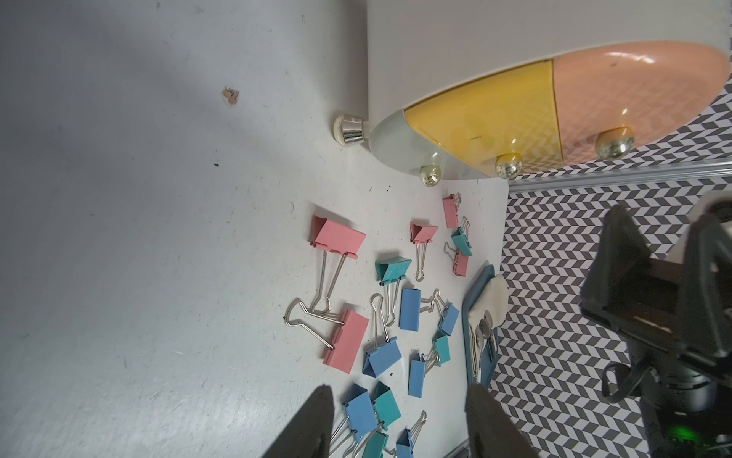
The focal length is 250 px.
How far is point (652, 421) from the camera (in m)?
0.26
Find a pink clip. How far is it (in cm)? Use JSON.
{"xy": [339, 239], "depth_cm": 23.7}
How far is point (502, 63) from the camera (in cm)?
12.5
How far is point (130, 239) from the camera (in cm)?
13.4
